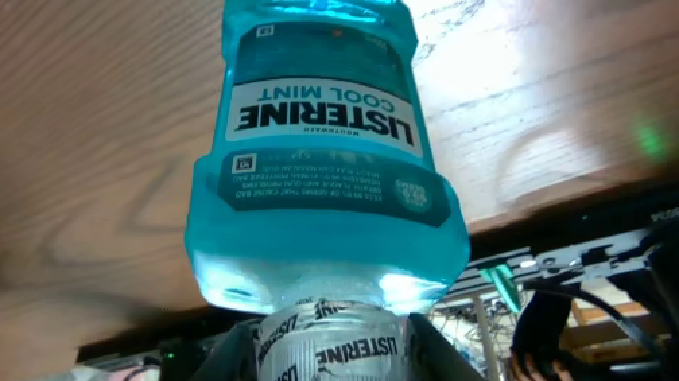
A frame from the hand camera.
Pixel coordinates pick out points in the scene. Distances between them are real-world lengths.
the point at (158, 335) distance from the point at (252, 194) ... 19.2 in
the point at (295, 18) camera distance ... 5.9 in
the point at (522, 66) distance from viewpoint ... 8.7 in
